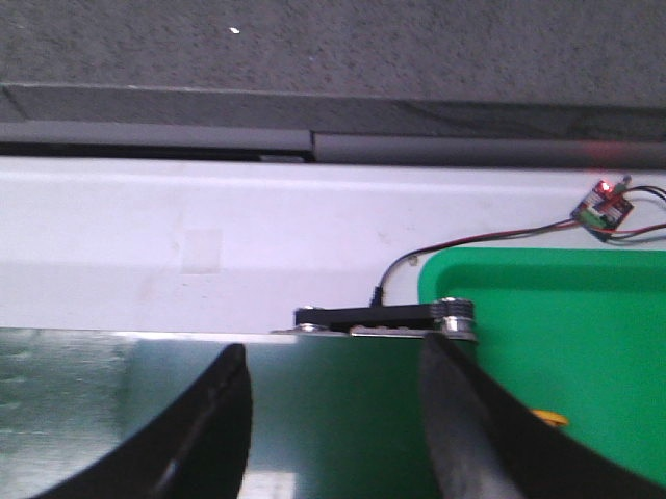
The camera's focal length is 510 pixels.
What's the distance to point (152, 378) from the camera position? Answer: Somewhere near 30 cm.
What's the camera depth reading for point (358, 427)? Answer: About 29 cm.
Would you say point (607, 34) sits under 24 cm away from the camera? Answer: no
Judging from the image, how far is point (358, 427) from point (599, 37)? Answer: Around 35 cm, point to point.
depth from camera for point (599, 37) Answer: About 41 cm.
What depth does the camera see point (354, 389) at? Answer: The depth is 30 cm.
